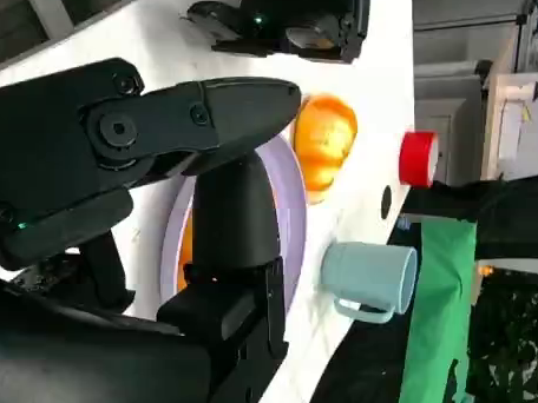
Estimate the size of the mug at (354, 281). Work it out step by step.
Physical size ~ 10.8 cm
Endpoints: (321, 278), (413, 287)
Size in pixels = sqrt((413 - 321)**2 + (287 - 278)**2) = 92 px
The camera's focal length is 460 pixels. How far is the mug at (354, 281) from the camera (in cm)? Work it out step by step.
Distance from the camera = focal length * physical size / size in pixels = 460 * 10.8 / 92 = 54.0 cm
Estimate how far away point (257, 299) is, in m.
0.12
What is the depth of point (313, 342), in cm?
57.6
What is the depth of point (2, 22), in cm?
95.7
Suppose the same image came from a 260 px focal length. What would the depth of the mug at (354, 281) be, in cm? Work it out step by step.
Distance from the camera = focal length * physical size / size in pixels = 260 * 10.8 / 92 = 30.5 cm
